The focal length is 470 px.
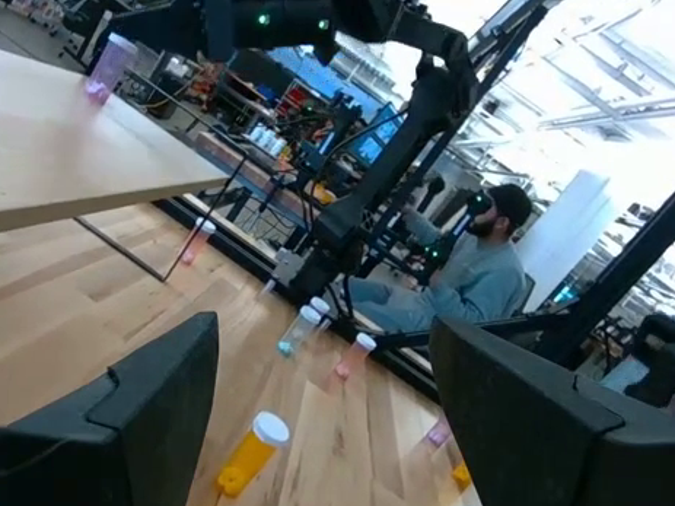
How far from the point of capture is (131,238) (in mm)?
584

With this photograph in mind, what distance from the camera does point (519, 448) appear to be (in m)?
0.077

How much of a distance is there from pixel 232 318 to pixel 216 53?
307mm

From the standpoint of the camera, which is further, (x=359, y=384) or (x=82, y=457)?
(x=359, y=384)

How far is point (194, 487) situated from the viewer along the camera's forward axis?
318mm

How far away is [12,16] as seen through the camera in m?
3.903

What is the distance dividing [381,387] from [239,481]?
0.387 meters

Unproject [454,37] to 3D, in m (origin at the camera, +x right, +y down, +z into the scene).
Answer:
(0.123, -0.230, 0.517)

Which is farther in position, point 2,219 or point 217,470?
point 217,470

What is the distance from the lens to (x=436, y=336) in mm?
106

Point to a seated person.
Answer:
[473, 266]

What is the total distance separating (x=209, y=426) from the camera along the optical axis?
1.251 ft

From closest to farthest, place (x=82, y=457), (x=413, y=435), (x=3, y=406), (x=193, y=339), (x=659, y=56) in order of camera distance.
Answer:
1. (x=82, y=457)
2. (x=193, y=339)
3. (x=3, y=406)
4. (x=413, y=435)
5. (x=659, y=56)

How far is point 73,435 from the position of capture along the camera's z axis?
0.171 feet

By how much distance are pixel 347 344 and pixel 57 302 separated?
458 mm

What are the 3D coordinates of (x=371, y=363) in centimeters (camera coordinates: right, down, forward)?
(5.0, 17.3, 74.7)

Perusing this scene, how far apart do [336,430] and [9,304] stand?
337mm

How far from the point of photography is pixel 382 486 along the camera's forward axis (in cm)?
47.2
